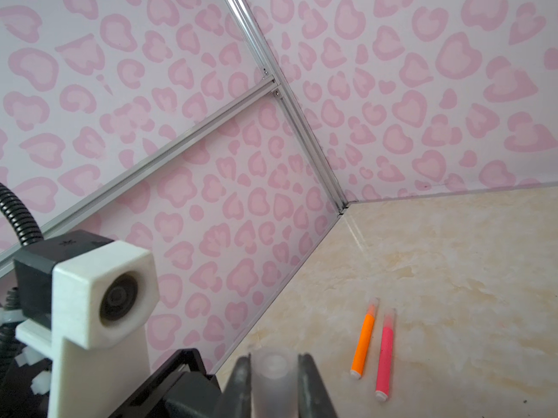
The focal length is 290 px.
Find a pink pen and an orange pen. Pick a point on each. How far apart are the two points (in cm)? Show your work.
Pink pen: at (384, 364), depth ~ 39.1 cm
Orange pen: at (359, 360), depth ~ 41.9 cm
Difference across the image ~ 2.8 cm
Depth difference = 41.9 - 39.1 = 2.8 cm
Total distance = sqrt(difference across the image**2 + depth difference**2) = sqrt(2.8**2 + 2.8**2) = 4.0 cm
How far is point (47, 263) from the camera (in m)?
0.108
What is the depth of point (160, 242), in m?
0.632
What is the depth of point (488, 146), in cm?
55.3
